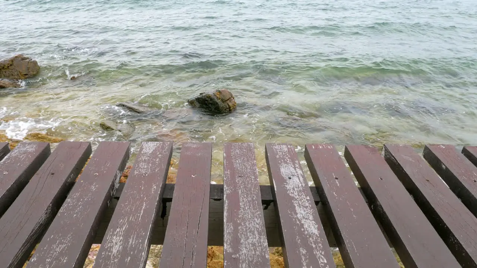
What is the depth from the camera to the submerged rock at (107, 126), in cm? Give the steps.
Edges: (99, 124), (117, 126)
True span across the line of sight ≈ 34.0 cm
Span in pixels = sqrt((117 - 99)^2 + (126 - 124)^2) = 18 px
Focal length ≈ 310 px
Depth = focal length * true span / span in pixels = 310 * 34.0 / 18 = 585.6 cm
